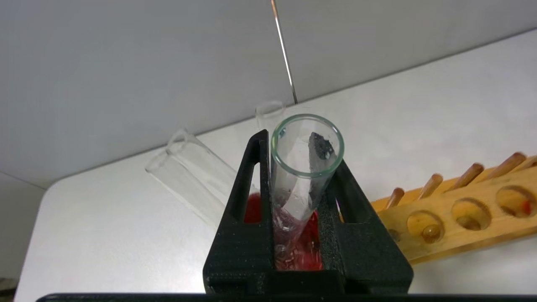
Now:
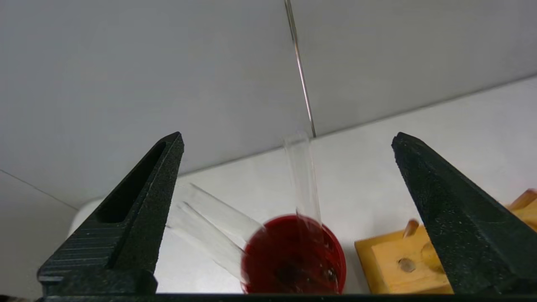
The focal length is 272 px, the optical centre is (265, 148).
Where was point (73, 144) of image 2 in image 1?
[26, 119]
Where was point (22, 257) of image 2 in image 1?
out of view
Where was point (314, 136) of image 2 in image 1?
[296, 102]
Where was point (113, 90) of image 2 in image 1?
[63, 55]
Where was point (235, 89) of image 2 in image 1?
[206, 51]
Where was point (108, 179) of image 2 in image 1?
[75, 155]
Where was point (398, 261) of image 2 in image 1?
hidden
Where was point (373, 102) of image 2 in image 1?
[358, 64]
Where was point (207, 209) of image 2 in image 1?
[184, 184]
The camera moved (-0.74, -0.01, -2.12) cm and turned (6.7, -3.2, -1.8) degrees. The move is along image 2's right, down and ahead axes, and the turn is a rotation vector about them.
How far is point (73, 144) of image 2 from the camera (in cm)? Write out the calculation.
In image 1: (26, 119)
Lens distortion: small
With the camera's turn undone = (26, 119) rotated by (-6.7, 3.2, 1.8) degrees = (54, 145)
Disparity in x = 54 - 73 = -19 px
Pixels from centre = 54 - 265 = -211 px
Depth = (focal length × move right - pixels from centre × move ahead) / disparity = (272 × (-0.74) - (-211) × (-2.12)) / (-19) = (-201.28 - 447.32) / (-19) = -648.6 / (-19) = 34.1 cm
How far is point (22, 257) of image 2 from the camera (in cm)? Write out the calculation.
In image 1: out of view, so can't triangulate
Depth by eye ≈ 54.5 cm
